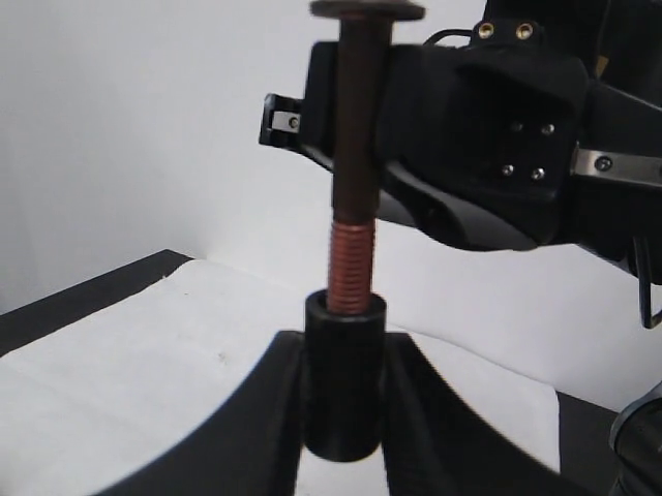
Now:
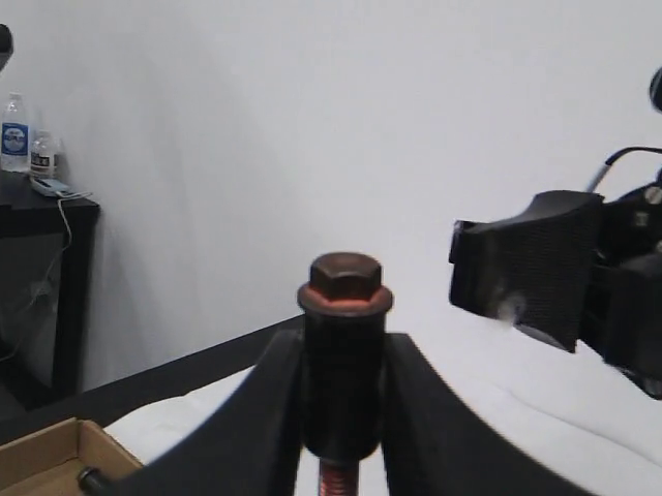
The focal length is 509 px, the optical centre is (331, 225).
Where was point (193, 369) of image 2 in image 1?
[15, 327]
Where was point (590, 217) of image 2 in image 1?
moved
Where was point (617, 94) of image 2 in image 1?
[441, 16]
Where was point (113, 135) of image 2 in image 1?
out of view
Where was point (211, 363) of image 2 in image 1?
[37, 318]
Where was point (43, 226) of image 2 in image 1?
out of view
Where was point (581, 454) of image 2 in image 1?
hidden
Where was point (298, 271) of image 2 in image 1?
[138, 211]
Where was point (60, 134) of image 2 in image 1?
out of view
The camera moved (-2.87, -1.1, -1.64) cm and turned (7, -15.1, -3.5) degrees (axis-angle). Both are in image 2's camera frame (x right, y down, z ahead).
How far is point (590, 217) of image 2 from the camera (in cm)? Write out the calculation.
Same point in image 1: it moved, so can't triangulate
Depth by eye ≈ 17.1 cm
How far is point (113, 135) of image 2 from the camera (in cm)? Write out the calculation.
Same point in image 1: out of view, so can't triangulate
Depth by eye ≈ 123.1 cm
